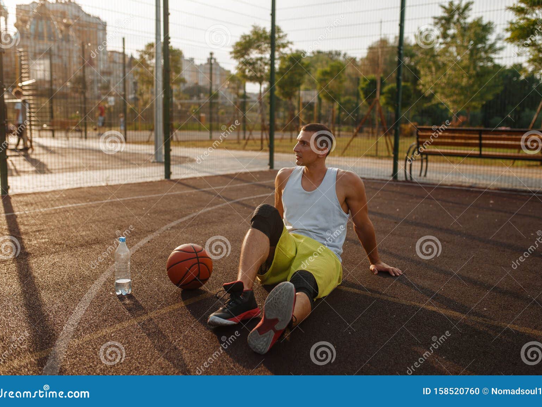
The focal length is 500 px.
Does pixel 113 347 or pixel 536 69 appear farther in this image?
pixel 536 69

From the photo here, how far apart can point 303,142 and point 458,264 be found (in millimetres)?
2333

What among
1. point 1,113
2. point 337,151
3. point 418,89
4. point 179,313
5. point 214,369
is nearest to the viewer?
point 214,369

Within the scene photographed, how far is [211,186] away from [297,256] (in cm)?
709

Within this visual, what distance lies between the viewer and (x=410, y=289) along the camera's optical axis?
4.43 metres

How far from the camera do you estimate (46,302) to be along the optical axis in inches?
153

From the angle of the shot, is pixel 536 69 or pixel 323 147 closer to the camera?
pixel 323 147

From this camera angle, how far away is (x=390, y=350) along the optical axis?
3.18m

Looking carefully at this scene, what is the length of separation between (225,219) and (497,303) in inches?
163

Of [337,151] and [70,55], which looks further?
[337,151]

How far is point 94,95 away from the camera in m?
15.8

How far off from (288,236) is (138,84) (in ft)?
55.1

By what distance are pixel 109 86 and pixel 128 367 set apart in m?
14.8

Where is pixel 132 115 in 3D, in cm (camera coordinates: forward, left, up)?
(1684, 469, 299)

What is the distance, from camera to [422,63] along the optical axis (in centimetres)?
3698

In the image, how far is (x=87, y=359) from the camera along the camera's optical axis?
9.64 ft

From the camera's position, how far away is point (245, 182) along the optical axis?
11.6 meters

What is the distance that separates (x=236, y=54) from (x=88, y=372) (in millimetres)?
15534

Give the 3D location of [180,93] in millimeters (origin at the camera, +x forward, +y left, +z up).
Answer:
(15982, 2904, 3525)

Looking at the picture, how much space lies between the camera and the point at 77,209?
773cm

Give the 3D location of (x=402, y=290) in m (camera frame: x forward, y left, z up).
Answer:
(4.41, -1.17, -0.77)

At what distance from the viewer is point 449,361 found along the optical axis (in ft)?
9.99

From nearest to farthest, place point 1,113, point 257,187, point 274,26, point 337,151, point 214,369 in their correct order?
point 214,369 → point 1,113 → point 257,187 → point 274,26 → point 337,151
